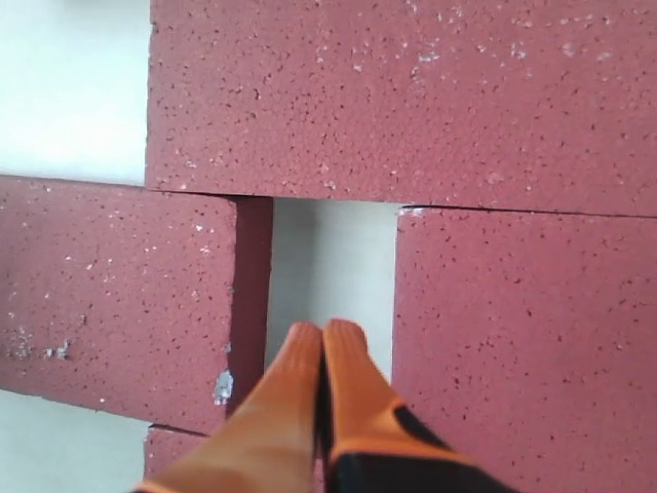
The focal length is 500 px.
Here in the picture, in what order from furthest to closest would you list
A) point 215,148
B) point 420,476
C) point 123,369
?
point 123,369 → point 215,148 → point 420,476

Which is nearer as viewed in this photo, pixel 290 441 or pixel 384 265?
pixel 290 441

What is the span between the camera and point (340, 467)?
0.065 m

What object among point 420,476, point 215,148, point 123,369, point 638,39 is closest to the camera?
point 420,476

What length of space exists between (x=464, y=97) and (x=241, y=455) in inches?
7.31

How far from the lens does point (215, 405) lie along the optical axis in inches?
10.03

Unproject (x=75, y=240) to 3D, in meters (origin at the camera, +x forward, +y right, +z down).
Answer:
(0.271, -0.134, 0.009)

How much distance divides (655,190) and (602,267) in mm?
36

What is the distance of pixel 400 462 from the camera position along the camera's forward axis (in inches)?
2.57

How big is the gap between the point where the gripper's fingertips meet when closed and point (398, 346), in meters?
0.115

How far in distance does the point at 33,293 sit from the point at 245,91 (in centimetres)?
16.3

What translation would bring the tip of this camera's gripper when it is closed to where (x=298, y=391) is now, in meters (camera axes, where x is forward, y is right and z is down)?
(-0.036, -0.004, -0.004)

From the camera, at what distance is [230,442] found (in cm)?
6.9

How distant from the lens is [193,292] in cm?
25.5

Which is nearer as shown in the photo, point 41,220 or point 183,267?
point 183,267

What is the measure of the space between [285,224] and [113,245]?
0.300 ft

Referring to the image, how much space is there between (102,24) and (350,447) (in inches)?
12.70

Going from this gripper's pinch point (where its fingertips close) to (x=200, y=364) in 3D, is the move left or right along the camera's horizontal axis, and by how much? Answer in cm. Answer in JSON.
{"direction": "left", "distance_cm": 6.3}

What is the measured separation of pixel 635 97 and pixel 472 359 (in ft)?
0.409

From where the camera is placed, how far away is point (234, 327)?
0.255 meters

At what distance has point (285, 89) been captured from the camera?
0.236 m

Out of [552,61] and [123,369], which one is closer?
[552,61]

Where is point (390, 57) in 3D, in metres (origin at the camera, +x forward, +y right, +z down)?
(0.223, 0.028, -0.074)

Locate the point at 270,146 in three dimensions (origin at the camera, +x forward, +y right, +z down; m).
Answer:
(0.240, -0.027, -0.037)

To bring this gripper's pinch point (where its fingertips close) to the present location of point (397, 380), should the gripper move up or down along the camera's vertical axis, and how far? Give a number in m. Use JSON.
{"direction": "down", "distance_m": 0.039}

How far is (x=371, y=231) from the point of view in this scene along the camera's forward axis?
276mm

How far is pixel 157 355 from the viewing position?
262 millimetres
